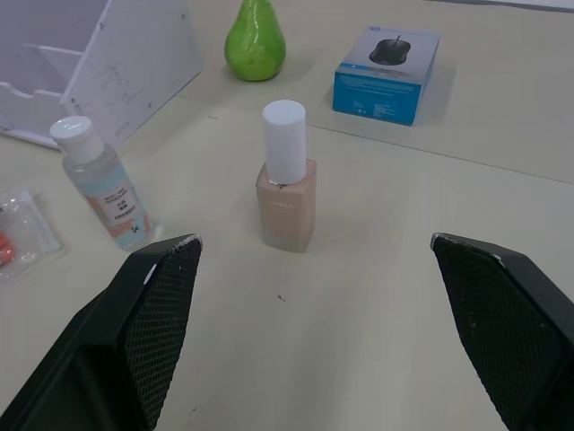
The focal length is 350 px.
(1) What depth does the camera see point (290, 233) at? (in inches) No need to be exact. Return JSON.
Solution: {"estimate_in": 9}
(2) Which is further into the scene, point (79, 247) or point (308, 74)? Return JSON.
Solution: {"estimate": "point (308, 74)"}
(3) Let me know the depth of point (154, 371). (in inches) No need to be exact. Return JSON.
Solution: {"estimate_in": 3}
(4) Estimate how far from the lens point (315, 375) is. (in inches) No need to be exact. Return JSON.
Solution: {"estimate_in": 8}
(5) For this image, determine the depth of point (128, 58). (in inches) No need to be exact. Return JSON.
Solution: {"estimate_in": 13}
